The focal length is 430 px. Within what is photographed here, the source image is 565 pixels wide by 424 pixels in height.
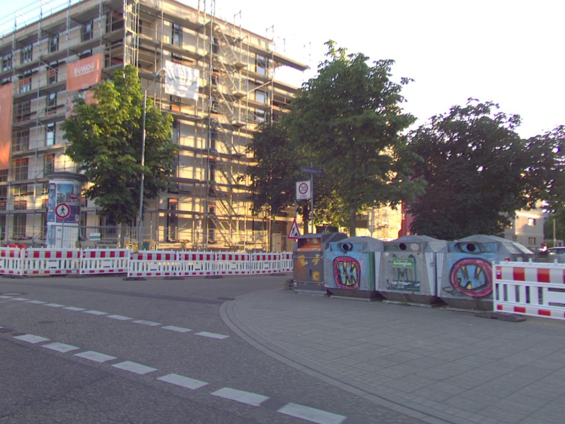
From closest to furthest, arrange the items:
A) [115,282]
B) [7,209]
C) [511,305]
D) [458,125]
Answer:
[511,305] < [115,282] < [458,125] < [7,209]

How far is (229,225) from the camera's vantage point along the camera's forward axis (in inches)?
1186

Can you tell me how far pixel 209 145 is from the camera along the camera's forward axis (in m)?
26.5

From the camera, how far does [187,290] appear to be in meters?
13.3

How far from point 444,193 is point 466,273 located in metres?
9.94

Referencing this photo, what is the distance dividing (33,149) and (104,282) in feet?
63.3

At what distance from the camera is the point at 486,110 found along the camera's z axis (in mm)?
19261

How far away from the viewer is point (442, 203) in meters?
19.3

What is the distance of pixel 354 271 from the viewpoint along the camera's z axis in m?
11.5

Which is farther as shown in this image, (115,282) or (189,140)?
(189,140)

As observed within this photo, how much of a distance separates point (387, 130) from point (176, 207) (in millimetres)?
16992

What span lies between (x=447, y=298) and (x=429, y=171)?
1118 centimetres

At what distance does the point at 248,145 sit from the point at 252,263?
10.6 meters

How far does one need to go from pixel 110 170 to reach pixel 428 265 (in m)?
12.7

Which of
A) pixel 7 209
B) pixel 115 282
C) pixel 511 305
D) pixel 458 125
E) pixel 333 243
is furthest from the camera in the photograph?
pixel 7 209

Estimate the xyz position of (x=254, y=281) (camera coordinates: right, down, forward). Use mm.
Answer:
(-1209, 2807, 17769)

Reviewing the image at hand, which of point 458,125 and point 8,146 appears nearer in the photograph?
point 458,125

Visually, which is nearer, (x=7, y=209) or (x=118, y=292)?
(x=118, y=292)

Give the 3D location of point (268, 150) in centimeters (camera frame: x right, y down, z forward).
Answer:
(-96, -384, 2798)

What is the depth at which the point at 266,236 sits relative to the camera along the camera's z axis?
3270 centimetres

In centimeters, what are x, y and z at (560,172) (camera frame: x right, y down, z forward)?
(1079, -151, 1858)

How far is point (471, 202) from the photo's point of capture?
1817 cm

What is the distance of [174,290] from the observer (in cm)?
1312
